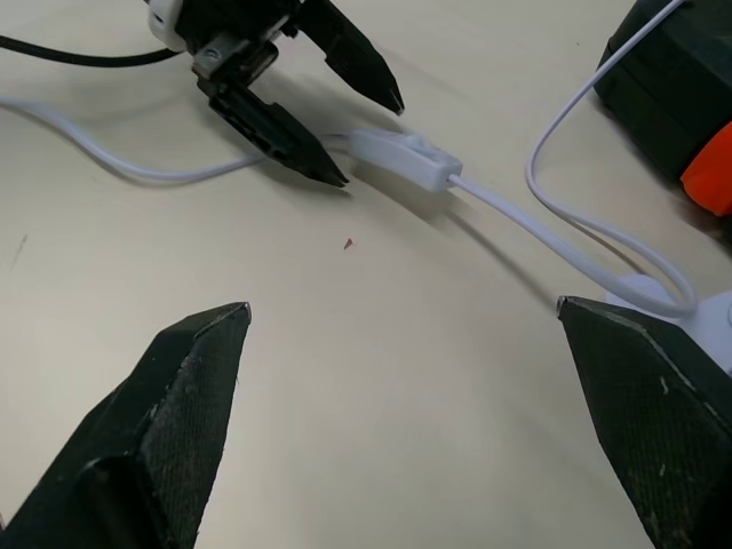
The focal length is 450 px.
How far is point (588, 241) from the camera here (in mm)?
234

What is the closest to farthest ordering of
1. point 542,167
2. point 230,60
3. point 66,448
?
point 66,448
point 230,60
point 542,167

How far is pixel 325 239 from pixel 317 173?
0.117 ft

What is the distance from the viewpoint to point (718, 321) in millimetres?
194

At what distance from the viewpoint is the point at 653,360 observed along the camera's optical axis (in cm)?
6.9

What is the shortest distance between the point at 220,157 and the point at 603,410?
220 millimetres

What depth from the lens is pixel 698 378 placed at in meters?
0.063

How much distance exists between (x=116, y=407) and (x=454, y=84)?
0.969 ft

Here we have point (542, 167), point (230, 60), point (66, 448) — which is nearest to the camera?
point (66, 448)

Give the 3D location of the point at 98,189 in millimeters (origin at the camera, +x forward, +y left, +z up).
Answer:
(227, 132, 43)

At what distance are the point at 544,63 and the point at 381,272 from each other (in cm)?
22.4

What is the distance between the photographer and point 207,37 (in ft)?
0.700

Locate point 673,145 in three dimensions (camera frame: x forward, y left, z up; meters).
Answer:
(0.252, -0.177, 0.072)

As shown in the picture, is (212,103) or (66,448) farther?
(212,103)

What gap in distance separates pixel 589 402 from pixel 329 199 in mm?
172

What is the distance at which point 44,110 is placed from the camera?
0.251 metres

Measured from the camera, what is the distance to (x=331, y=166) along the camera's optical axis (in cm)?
22.7

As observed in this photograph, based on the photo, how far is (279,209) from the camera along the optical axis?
229mm

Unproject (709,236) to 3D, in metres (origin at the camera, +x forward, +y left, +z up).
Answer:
(0.243, -0.190, 0.021)

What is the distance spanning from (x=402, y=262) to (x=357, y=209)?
0.038 m

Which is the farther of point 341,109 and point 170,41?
point 341,109

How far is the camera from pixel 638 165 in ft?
0.889

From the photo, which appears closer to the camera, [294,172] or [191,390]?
[191,390]
